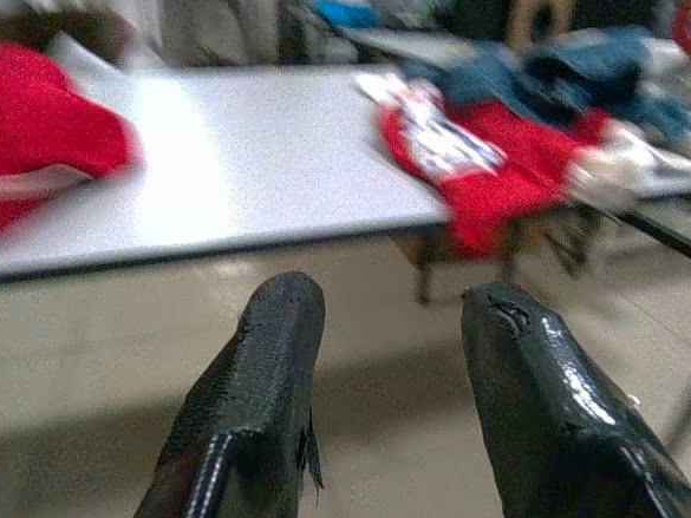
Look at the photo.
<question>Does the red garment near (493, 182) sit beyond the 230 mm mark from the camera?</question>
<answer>yes</answer>
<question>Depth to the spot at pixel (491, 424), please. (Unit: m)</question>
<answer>0.078 m</answer>
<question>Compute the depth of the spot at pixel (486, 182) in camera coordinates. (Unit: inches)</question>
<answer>17.9 in</answer>
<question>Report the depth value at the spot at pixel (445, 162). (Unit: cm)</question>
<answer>50.2 cm</answer>
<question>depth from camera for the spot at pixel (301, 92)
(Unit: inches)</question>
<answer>34.6 in</answer>
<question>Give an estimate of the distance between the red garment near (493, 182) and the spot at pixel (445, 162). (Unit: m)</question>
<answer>0.065 m</answer>
